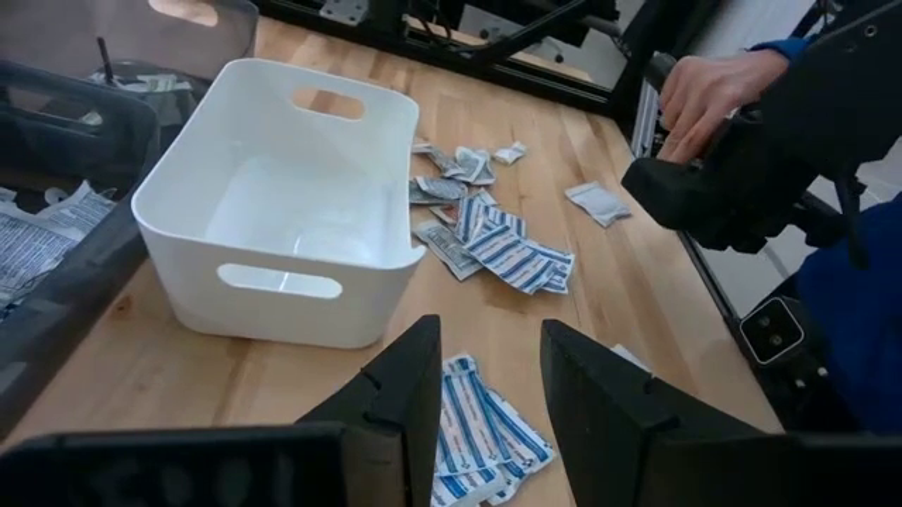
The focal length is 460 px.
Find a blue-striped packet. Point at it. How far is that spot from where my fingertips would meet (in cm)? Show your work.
Where the fingertips would meet: at (497, 337), depth ≈ 11.0 cm
Blue-striped packet: at (471, 451), depth ≈ 24.5 cm
Forward = object depth - fingertip depth = 24.5 - 11.0 = 13.5 cm
Right of the fingertips ≈ -0.1 cm
Down from the fingertips ≈ 8.5 cm
Total distance = √(forward² + right² + down²) = √(13.5² + (-0.1)² + 8.5²) = 16.0 cm
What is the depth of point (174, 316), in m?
0.257
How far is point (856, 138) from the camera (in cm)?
22.6
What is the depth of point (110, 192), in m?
0.280
